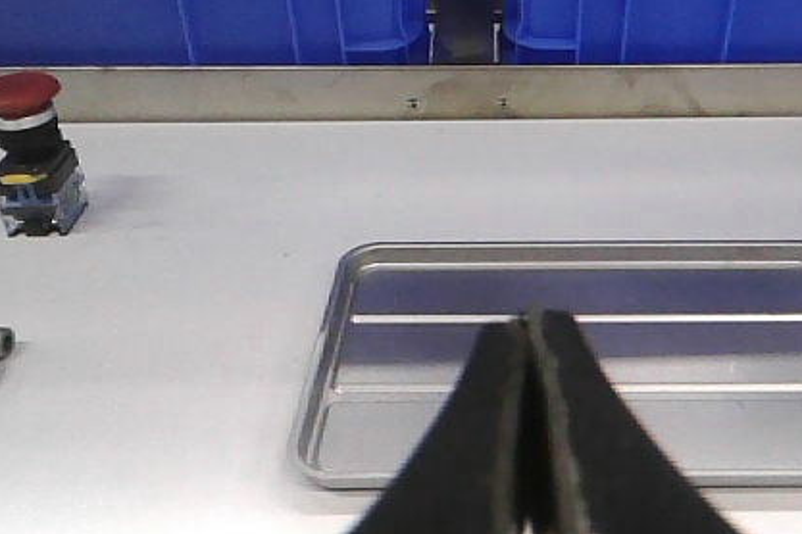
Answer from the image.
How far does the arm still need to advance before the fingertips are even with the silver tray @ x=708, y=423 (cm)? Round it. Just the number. 20
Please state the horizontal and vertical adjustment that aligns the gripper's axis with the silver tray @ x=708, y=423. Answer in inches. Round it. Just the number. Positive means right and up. [3, -6]
